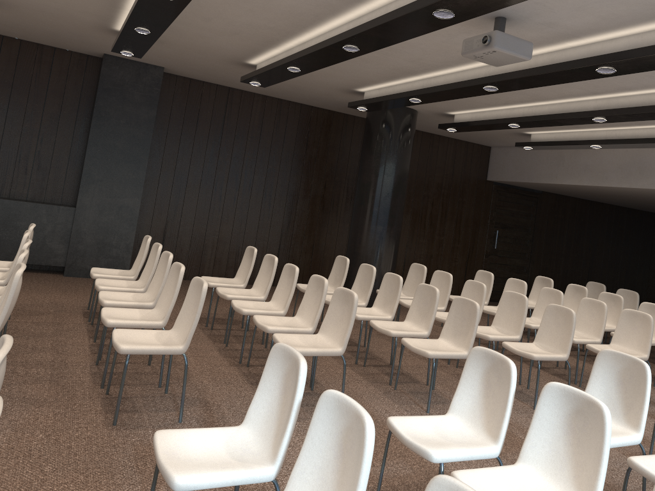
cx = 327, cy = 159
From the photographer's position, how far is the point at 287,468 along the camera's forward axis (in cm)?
328

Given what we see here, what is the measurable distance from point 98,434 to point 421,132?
836 cm

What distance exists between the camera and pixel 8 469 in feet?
9.33

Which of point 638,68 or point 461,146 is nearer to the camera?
point 638,68

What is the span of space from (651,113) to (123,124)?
6.63 metres

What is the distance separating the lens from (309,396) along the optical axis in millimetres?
4522

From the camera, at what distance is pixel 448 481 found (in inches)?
60.3

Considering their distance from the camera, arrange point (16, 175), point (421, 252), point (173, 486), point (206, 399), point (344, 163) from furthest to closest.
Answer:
point (421, 252) → point (344, 163) → point (16, 175) → point (206, 399) → point (173, 486)

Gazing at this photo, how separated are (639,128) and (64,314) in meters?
7.40

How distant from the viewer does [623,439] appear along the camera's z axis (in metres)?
3.28

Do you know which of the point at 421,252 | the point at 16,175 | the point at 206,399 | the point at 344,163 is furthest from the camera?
the point at 421,252

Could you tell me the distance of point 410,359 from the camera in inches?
241

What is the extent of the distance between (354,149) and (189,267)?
138 inches

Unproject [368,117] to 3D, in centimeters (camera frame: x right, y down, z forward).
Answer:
(63, -64, 873)

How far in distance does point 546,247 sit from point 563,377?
20.6 feet

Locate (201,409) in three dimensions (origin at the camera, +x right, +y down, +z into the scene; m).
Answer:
(-0.89, 1.76, 3.95)

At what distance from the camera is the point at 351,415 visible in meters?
1.98

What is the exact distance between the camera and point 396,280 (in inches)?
239

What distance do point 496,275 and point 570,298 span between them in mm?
3347

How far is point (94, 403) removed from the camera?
12.4 ft

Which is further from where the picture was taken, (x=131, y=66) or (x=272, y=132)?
(x=272, y=132)

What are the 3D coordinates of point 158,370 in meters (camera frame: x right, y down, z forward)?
(-1.39, 1.74, 4.60)

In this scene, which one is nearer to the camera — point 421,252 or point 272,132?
point 272,132
